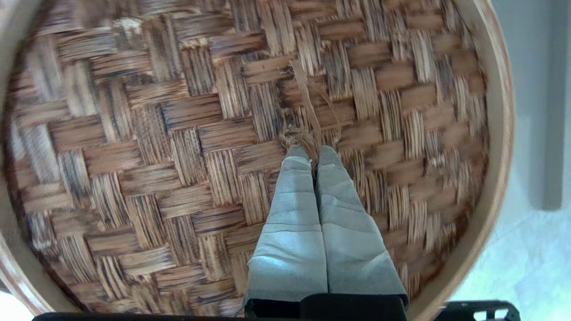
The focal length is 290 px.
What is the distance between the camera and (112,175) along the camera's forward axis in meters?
0.162

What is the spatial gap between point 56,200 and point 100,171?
2.7cm

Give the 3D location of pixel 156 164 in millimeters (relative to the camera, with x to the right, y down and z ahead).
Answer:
(-73, 0, 164)

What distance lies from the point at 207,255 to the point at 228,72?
108mm

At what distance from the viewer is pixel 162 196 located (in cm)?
16.7

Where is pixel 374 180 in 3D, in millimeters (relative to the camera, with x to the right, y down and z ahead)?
(54, 10, 177)

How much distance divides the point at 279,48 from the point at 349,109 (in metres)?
0.052

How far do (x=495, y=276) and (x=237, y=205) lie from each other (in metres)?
0.556

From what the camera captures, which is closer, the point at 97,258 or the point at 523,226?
the point at 97,258

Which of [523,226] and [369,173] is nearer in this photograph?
[369,173]

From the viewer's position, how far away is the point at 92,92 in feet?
0.508

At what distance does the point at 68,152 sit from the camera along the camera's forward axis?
156 millimetres

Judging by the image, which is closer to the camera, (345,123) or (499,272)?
(345,123)

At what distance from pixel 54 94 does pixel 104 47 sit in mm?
36

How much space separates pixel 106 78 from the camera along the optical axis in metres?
0.155

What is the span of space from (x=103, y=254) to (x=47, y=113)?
82 millimetres

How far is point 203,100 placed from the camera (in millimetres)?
161

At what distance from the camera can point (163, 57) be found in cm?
15.3

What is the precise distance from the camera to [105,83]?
0.509ft

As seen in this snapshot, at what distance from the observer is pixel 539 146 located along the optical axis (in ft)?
1.636

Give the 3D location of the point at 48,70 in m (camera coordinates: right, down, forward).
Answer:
(-0.122, -0.048, 0.147)
